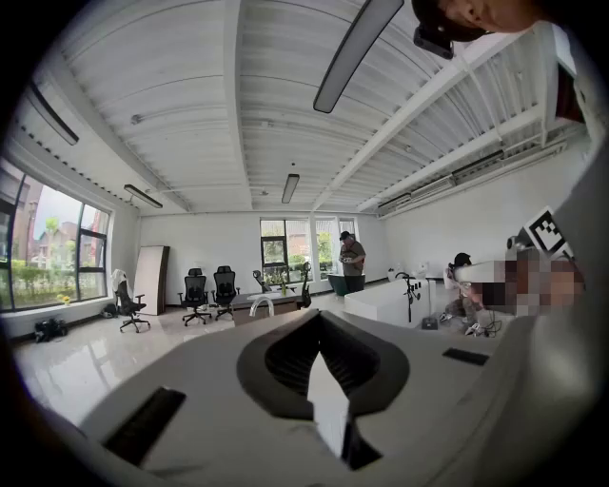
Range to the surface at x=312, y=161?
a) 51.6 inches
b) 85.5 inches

b) 85.5 inches

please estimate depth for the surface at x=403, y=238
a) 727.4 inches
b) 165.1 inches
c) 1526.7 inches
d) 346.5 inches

b) 165.1 inches

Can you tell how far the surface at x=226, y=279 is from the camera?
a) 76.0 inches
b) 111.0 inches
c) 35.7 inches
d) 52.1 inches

b) 111.0 inches

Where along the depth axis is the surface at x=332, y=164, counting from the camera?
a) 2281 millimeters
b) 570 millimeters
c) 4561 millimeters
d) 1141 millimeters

a) 2281 millimeters

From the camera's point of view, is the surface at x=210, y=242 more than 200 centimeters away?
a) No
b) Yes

b) Yes

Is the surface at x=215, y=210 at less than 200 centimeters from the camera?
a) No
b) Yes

a) No

